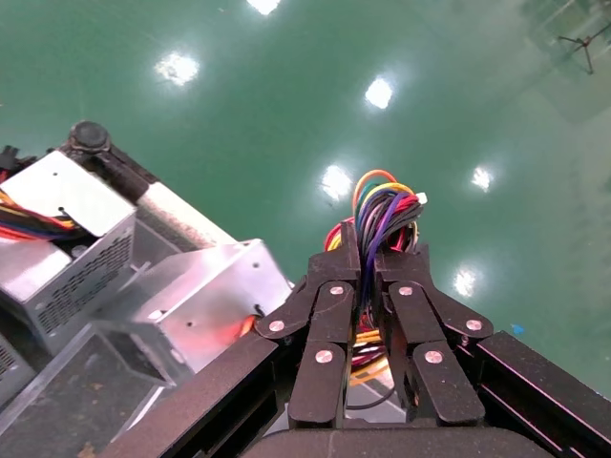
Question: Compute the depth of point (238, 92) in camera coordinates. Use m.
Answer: The distance between the lens and point (238, 92) is 1.80 metres.

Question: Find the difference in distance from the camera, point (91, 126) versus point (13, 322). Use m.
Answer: Taking point (13, 322) as the reference, point (91, 126) is farther away by 0.07 metres.

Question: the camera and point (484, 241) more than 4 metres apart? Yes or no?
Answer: no

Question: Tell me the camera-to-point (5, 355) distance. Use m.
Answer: From the lens, point (5, 355) is about 0.27 metres away.

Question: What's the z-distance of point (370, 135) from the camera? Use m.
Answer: Seen from the camera, point (370, 135) lies at a depth of 2.10 metres.

